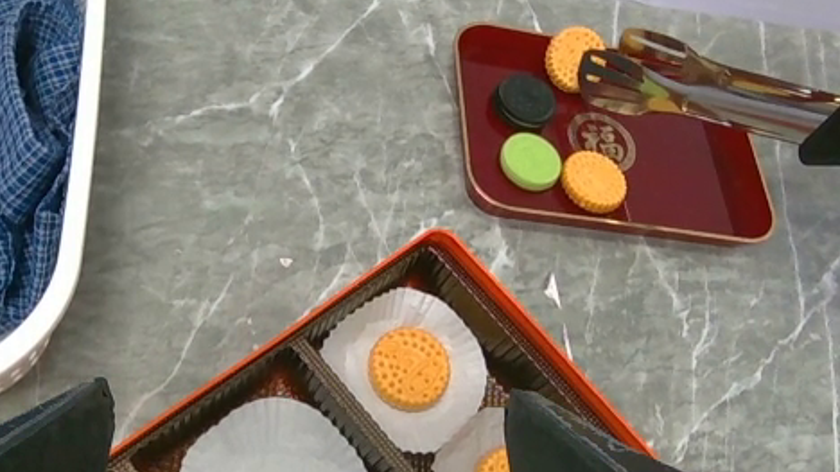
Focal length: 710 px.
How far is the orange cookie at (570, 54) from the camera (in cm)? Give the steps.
Physical span ≈ 4.9 cm
Edges: (554, 83), (586, 28)
Span in pixels = sqrt((586 - 554)^2 + (83 - 28)^2) = 64 px
Depth = focal length * physical span / span in pixels = 710 * 4.9 / 64 = 54.4 cm
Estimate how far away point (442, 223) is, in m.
0.465
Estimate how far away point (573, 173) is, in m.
0.490
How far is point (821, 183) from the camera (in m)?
0.562
